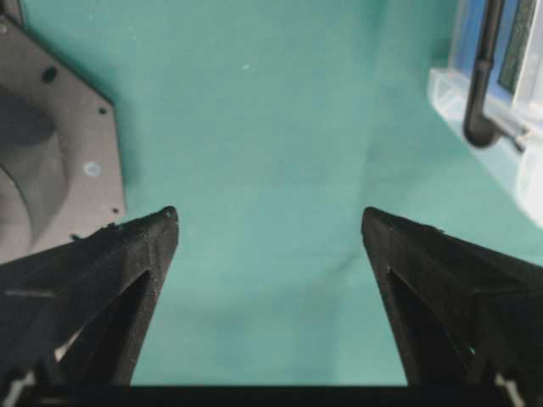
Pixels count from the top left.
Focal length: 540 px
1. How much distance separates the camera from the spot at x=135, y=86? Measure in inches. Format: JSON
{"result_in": 14.9}
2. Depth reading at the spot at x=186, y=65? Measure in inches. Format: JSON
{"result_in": 14.7}
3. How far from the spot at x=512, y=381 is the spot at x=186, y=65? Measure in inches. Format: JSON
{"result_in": 12.9}
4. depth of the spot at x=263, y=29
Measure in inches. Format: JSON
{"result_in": 14.4}
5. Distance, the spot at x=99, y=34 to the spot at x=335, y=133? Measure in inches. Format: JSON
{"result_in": 7.1}
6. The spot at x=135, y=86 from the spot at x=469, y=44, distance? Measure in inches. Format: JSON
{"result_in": 9.0}
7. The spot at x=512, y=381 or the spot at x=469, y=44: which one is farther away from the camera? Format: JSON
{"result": "spot at x=469, y=44"}
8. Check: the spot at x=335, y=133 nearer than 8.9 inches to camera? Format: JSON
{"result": false}
